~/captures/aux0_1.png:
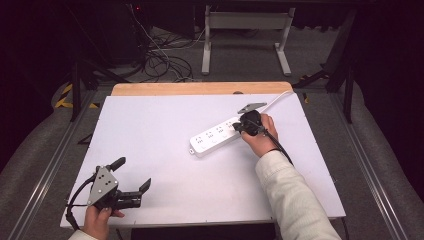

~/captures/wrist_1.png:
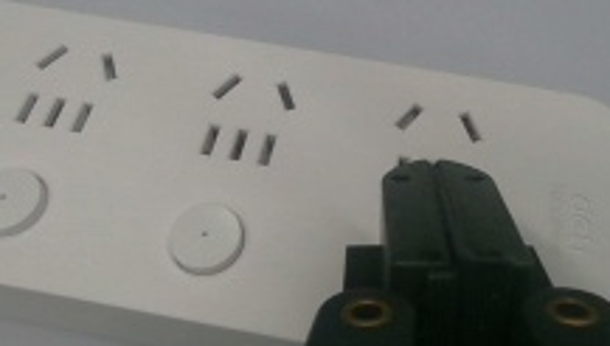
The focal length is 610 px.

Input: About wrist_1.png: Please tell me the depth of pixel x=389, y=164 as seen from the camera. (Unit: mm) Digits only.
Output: 130
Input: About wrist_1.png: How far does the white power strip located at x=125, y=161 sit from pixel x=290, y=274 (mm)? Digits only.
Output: 44
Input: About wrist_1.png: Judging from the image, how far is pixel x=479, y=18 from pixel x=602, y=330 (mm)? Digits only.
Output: 144
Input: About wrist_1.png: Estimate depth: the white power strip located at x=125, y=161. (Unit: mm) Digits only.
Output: 134
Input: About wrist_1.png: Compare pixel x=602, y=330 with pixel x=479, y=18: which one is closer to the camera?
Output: pixel x=602, y=330
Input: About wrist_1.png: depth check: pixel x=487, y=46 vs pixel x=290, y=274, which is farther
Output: pixel x=487, y=46
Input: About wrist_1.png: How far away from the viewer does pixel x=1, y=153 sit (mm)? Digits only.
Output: 137
